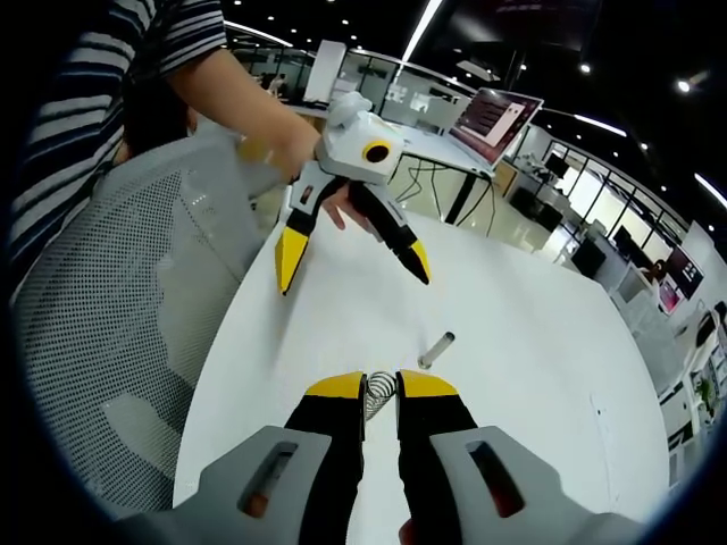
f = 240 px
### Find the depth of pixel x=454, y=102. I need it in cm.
Roughly 416.7 centimetres from the viewpoint.

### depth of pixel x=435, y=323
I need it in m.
0.300 metres from the camera.

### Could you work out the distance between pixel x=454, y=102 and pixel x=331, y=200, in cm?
That's roughly 561.7 centimetres.

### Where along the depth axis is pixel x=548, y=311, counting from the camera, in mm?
I'd say 406 millimetres.

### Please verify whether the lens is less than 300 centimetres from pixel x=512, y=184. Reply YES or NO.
NO.

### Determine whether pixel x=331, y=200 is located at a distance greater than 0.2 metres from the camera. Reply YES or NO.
YES.

